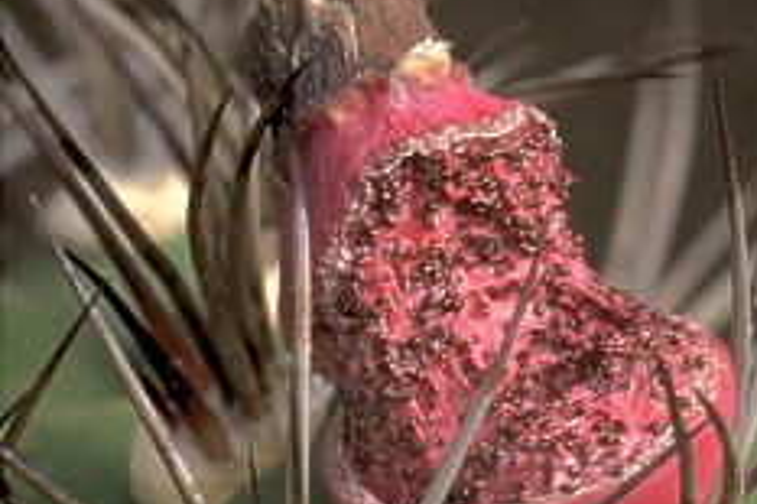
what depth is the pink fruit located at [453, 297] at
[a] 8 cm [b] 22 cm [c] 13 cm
[c] 13 cm
